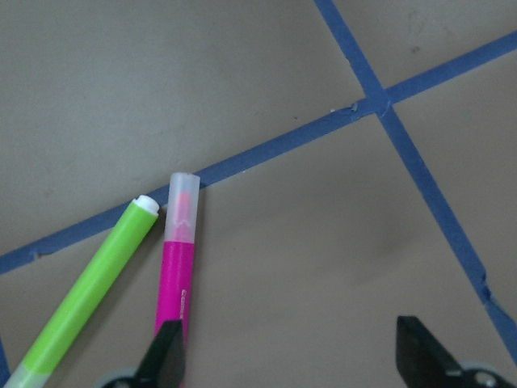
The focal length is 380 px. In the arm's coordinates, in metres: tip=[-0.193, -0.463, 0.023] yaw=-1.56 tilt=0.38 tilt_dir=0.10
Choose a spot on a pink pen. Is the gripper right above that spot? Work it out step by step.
Pink pen: at (183, 189)
Where the gripper would land: (286, 324)
Gap right in the image ≈ -0.050 m
Gap up in the image ≈ 0.068 m
Image right, in the arm's axes = (cos(yaw), sin(yaw)) = (cos(-1.56), sin(-1.56)) = (0.011, -1.000)
Image up, in the arm's axes = (-sin(yaw), cos(yaw)) = (1.000, 0.011)
Move = gap right × image right + gap up × image up = -0.050 × (0.011, -1.000) + 0.068 × (1.000, 0.011) = (0.067, 0.051) m
Goal = tip + move = (-0.193, -0.463) + (0.067, 0.051) = (-0.126, -0.412) m
Distance to move = √(0.067² + 0.051²) = 0.084 m
Lined up (within 0.02 m)? 0.084 ≥ 0.02, so no
